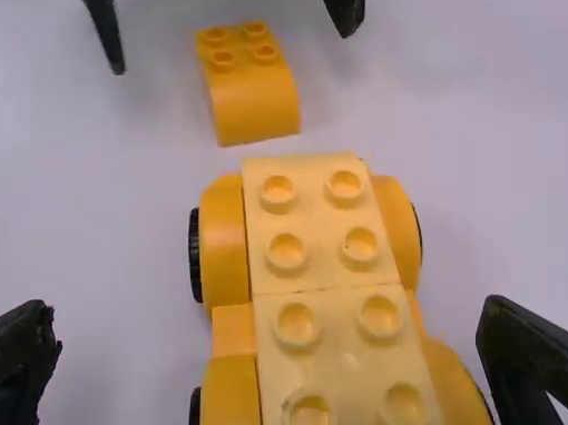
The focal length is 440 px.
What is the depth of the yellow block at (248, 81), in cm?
17.0
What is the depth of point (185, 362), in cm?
11.8
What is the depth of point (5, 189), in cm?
15.4
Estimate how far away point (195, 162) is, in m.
0.162
